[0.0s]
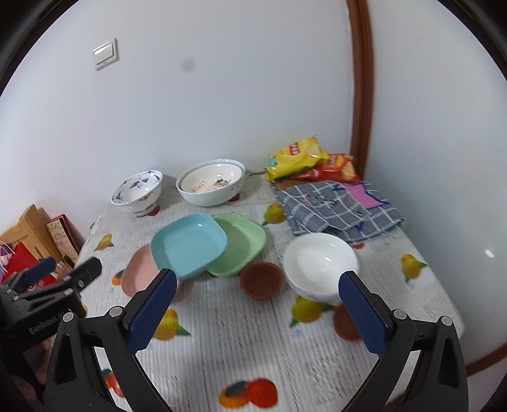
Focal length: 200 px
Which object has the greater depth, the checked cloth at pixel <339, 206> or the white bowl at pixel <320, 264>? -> The checked cloth
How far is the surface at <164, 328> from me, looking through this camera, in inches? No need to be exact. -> 11 inches
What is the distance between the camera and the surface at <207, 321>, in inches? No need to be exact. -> 11 inches
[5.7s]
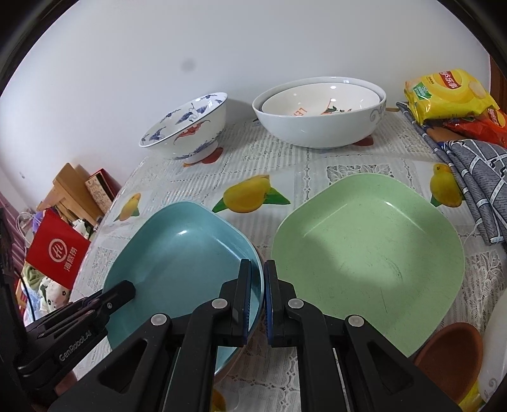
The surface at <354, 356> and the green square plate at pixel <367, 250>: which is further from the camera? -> The green square plate at pixel <367, 250>
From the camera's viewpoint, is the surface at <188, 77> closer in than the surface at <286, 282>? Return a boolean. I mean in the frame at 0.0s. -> False
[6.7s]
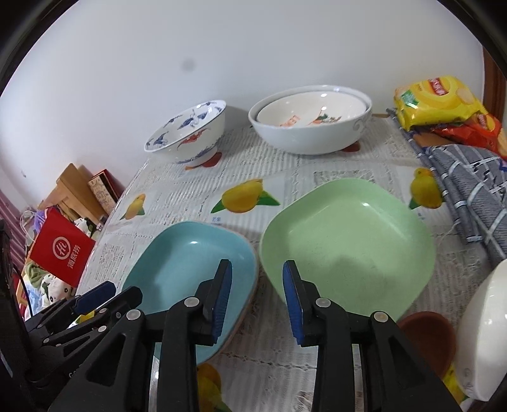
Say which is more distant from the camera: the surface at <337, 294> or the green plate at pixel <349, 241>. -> The green plate at pixel <349, 241>
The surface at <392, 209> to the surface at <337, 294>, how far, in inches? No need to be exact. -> 4 inches
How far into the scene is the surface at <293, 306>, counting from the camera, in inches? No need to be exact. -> 3 inches
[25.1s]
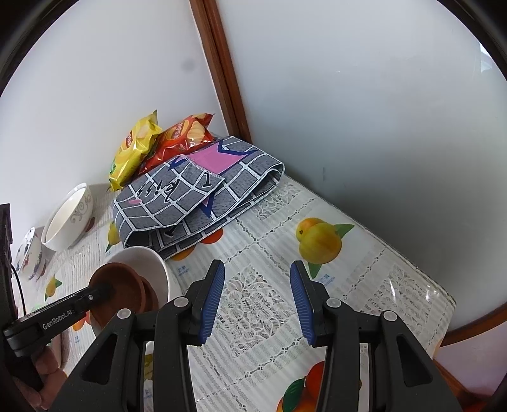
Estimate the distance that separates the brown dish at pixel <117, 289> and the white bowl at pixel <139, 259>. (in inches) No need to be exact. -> 2 inches
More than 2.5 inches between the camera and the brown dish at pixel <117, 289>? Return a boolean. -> True
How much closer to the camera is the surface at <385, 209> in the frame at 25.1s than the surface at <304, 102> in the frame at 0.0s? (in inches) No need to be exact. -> 9 inches
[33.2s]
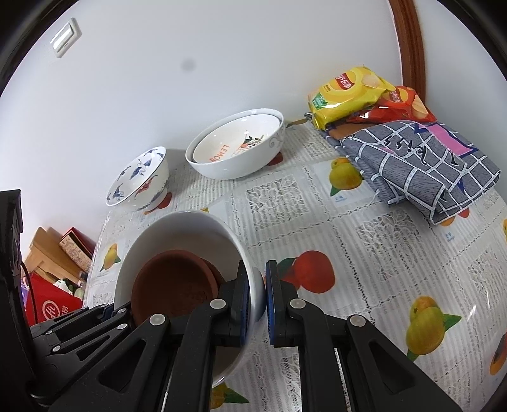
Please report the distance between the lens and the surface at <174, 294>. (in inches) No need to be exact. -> 5 inches
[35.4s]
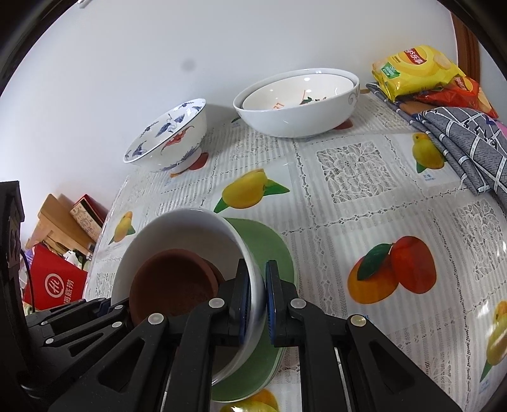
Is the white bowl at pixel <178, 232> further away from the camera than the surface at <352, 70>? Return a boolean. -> False
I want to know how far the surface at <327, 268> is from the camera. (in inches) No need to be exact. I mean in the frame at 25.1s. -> 8 inches
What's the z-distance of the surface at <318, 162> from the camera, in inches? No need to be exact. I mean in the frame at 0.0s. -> 21 inches
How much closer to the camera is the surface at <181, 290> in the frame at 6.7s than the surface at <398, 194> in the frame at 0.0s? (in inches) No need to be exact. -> 13 inches
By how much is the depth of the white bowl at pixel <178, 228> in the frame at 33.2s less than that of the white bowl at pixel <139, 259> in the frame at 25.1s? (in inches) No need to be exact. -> 2 inches
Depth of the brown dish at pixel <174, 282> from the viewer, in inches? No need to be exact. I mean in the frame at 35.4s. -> 5 inches
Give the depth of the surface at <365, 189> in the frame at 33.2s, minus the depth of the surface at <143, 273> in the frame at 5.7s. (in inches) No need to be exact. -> 4 inches
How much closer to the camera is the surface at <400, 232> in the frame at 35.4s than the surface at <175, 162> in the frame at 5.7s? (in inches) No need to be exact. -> 9 inches
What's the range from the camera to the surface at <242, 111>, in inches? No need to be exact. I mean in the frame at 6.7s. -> 15 inches
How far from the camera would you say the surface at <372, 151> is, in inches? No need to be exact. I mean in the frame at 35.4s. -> 8 inches
